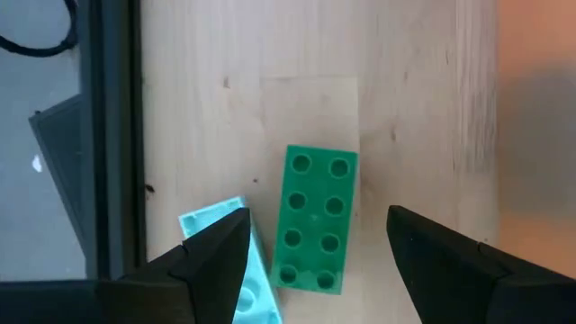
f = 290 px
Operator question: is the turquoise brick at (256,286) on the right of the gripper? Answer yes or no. no
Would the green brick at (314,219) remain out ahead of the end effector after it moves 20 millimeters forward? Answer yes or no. no
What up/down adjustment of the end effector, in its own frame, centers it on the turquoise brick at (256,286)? Down by 44 millimeters.
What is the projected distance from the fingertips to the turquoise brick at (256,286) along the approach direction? 11 millimeters.
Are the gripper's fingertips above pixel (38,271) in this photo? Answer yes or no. Yes.
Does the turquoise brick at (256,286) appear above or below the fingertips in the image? Below.
